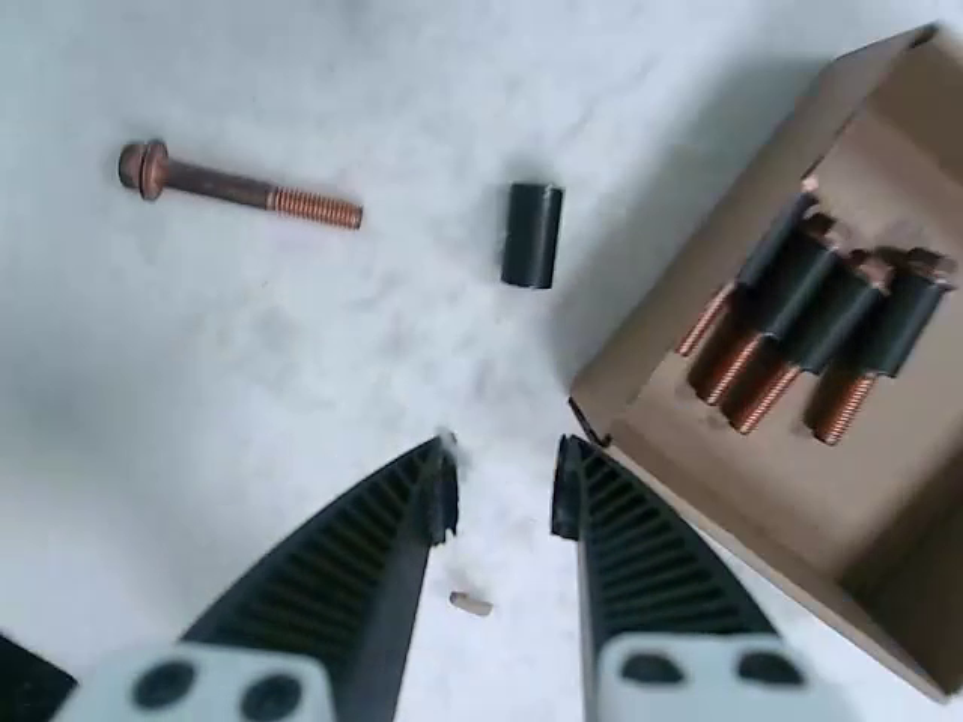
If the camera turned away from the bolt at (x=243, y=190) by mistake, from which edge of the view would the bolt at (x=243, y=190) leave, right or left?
left
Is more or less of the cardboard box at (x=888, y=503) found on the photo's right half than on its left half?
more
